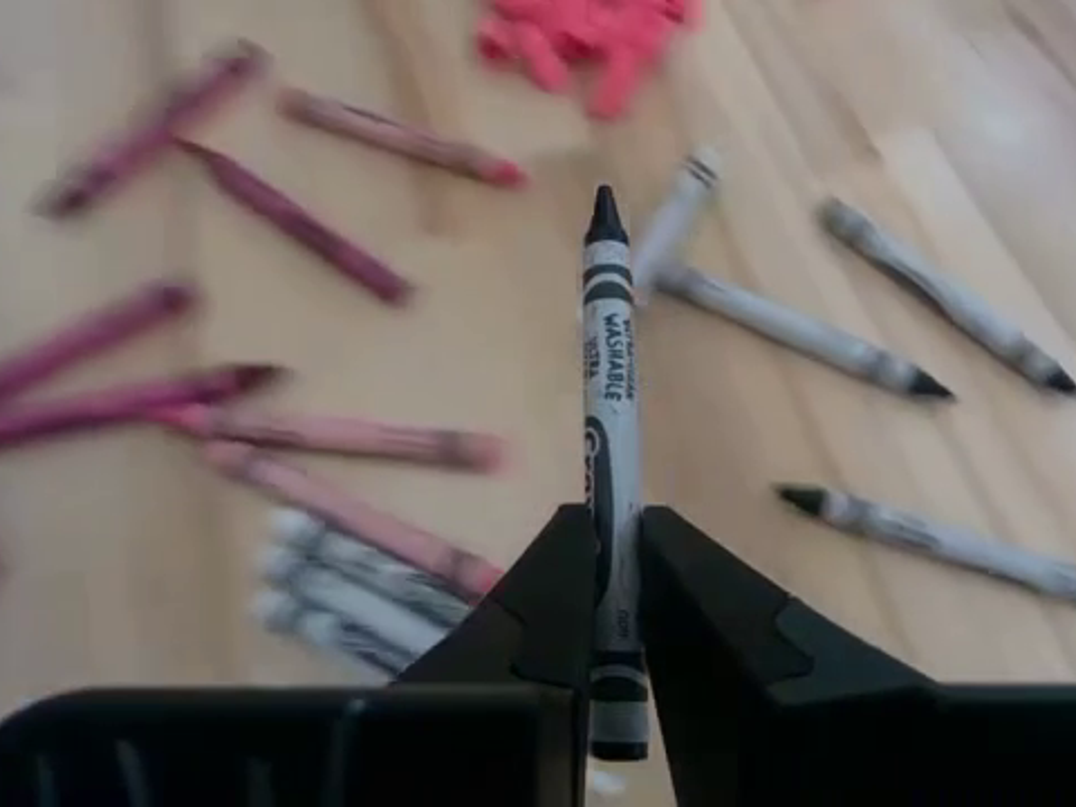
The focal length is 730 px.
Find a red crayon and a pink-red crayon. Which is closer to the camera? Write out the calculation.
Red crayon: at (256, 193), depth ≈ 22.5 cm
Pink-red crayon: at (236, 66), depth ≈ 25.1 cm
Compare the depths: 22.5 < 25.1
Closer: red crayon
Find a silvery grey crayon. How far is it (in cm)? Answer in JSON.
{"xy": [843, 220], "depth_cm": 23.1}
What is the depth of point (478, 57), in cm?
26.2
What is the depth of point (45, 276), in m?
0.214
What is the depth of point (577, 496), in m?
0.193
